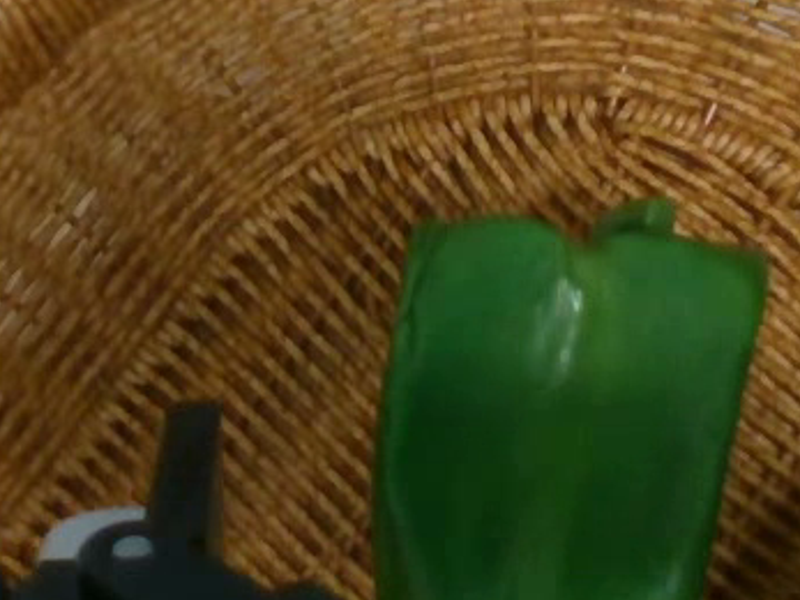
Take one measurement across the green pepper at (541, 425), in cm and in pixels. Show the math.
Actual size ≈ 5.6 cm
Endpoints: (380, 396), (727, 460)
Size in pixels = √((727 − 380)² + (460 − 396)²) = 353 px
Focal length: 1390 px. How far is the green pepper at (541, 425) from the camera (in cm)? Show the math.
Depth = focal length × actual size ÷ size in pixels = 1390 × 5.6 ÷ 353 = 22.1 cm
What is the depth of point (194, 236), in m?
0.30
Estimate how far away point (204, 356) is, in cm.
30.5
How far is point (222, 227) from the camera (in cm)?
30.4
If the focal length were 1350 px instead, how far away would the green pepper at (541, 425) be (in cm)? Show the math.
Depth = focal length × actual size ÷ size in pixels = 1350 × 5.6 ÷ 353 = 21.4 cm
